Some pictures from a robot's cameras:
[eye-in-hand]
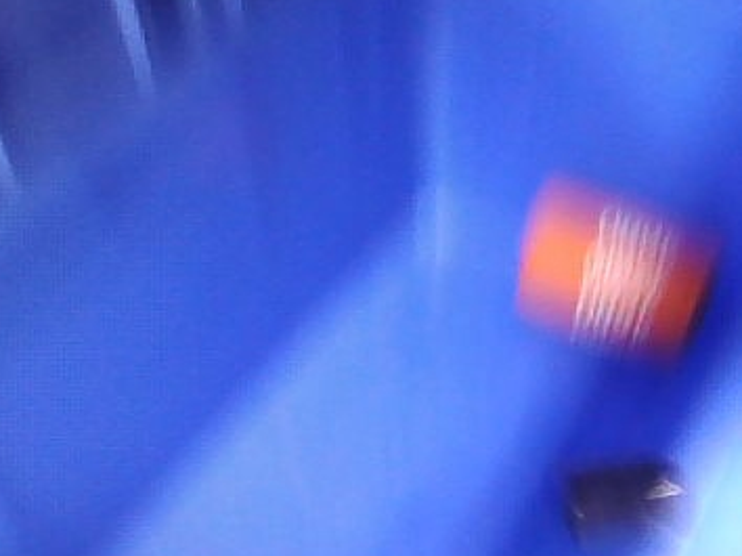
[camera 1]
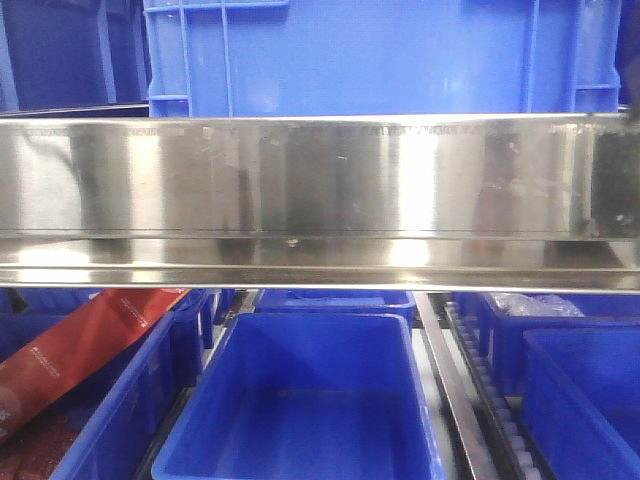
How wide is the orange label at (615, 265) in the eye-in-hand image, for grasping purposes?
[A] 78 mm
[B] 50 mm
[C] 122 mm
A
